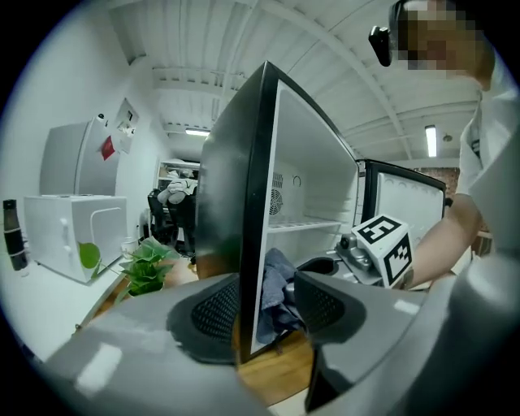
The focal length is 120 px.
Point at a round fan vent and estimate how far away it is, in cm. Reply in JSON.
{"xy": [277, 201], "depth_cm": 40.3}
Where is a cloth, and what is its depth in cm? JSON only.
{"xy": [275, 280], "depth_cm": 13.5}
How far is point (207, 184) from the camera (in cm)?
20.8
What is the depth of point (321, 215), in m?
0.440
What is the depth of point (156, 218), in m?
1.846
